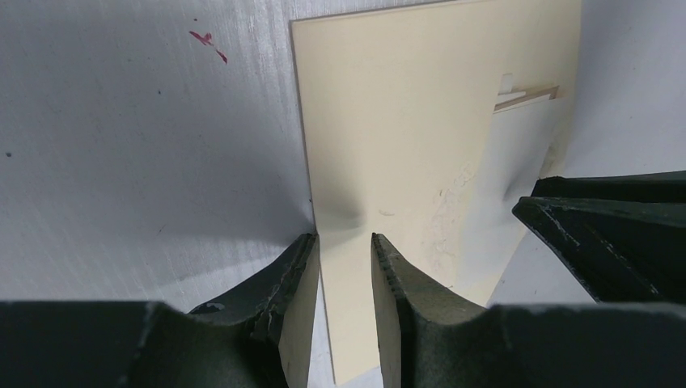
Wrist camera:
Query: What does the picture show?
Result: Dark gripper fingers are over a flat, cream-coloured, paper-like item lying on a grey surface, with another dark object at the right.
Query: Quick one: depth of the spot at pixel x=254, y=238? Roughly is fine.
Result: About 139 millimeters.
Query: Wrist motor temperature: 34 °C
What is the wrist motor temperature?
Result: 34 °C
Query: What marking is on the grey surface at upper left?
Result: A small red smudge
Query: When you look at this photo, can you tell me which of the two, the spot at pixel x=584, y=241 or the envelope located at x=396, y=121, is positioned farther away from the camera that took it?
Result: The spot at pixel x=584, y=241.
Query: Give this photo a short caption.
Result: Gripper above a flat cream item
